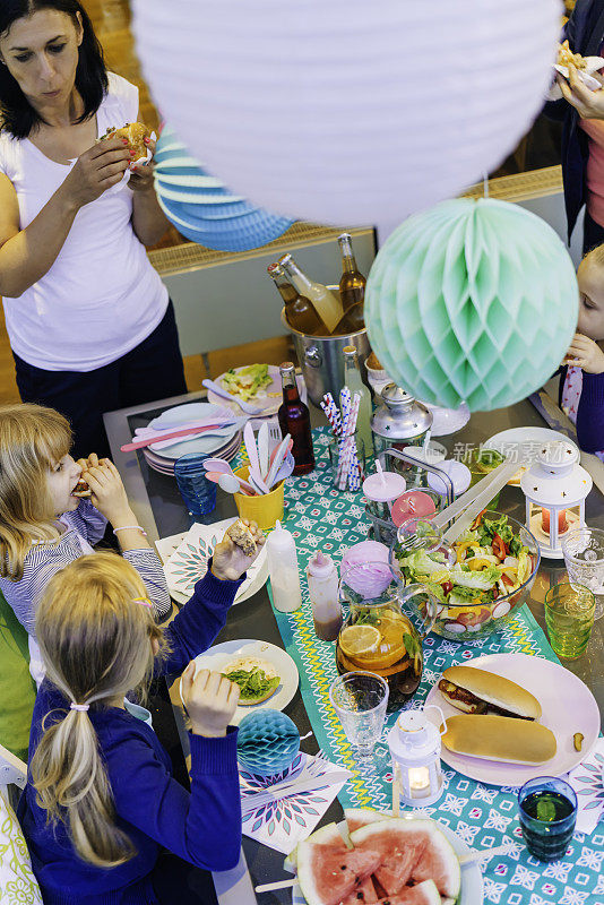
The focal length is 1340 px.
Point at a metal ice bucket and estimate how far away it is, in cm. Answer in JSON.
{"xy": [327, 359], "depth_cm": 277.0}
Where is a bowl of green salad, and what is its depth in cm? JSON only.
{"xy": [475, 576], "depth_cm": 225.7}
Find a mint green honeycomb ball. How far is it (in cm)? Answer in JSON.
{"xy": [472, 304], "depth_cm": 173.4}
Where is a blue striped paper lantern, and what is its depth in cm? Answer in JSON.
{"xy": [208, 203], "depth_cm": 218.3}
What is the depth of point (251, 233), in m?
2.213
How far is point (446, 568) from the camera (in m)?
2.288
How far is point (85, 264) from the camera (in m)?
2.962
